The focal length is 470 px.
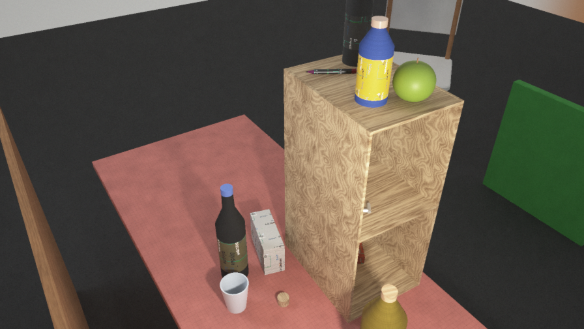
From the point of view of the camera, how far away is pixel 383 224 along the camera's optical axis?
1.06 m

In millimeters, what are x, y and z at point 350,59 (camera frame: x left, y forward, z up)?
(-132, 1071, 237)

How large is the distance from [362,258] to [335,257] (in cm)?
21.3

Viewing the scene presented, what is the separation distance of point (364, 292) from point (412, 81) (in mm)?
611

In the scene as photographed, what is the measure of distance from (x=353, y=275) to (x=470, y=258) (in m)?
1.29

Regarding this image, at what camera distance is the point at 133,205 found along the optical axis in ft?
5.05

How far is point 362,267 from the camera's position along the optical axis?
1.32 meters

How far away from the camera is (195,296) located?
1.24 meters

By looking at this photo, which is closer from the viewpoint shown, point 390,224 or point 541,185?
point 390,224

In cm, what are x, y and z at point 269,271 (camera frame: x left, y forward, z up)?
(6.2, 129.9, -29.3)

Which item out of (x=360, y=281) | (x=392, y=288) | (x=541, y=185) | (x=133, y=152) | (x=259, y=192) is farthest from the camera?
(x=541, y=185)

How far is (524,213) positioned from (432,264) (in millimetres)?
647

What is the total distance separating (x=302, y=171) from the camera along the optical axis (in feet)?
3.76

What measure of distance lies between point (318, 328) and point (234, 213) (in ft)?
1.15

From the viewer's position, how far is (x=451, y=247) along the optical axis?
2216 millimetres

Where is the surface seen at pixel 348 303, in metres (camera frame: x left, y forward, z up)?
(-0.136, 1.142, -0.337)

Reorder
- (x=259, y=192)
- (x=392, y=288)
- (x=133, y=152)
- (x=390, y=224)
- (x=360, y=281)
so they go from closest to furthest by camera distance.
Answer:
1. (x=392, y=288)
2. (x=390, y=224)
3. (x=360, y=281)
4. (x=259, y=192)
5. (x=133, y=152)

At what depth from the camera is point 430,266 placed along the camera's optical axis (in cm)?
212.4

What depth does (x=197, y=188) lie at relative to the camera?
1.61 metres

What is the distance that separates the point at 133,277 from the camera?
206.7 centimetres

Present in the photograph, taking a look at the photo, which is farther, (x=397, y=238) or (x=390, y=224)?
(x=397, y=238)

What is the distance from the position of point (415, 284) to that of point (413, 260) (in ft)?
0.23

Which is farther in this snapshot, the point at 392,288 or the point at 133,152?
the point at 133,152
